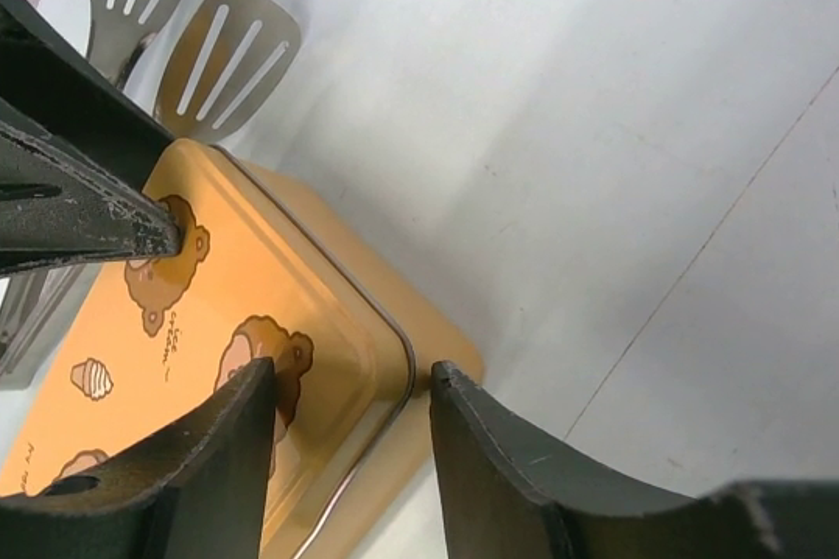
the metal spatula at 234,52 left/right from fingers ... left: 2 inches
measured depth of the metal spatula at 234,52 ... 9 inches
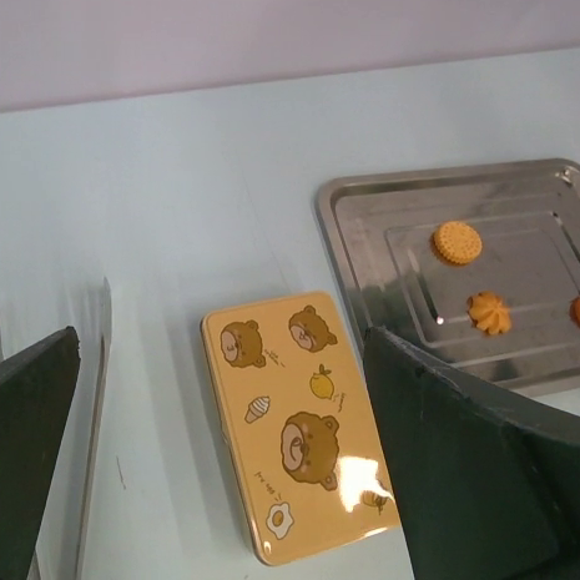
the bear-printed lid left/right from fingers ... right: 2 inches
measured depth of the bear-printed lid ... 14 inches
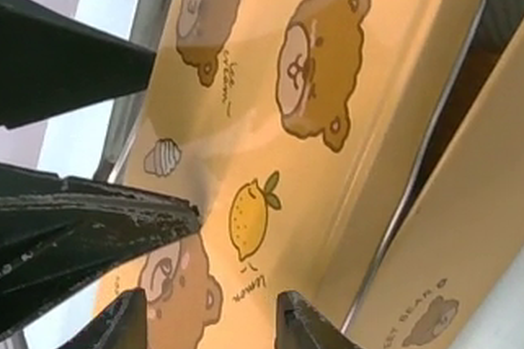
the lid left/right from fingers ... right: 1 inch
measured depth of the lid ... 6 inches
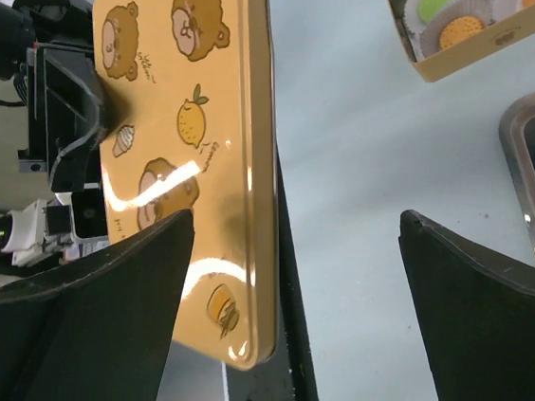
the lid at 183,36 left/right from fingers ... left: 2 inches
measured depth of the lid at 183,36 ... 7 inches
